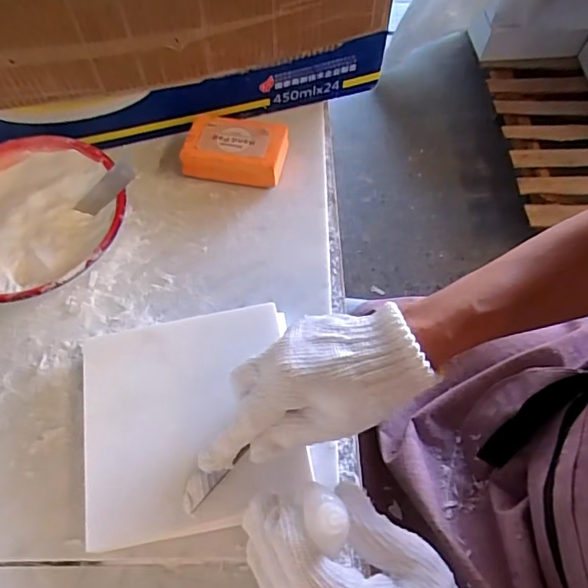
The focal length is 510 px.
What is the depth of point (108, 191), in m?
0.431
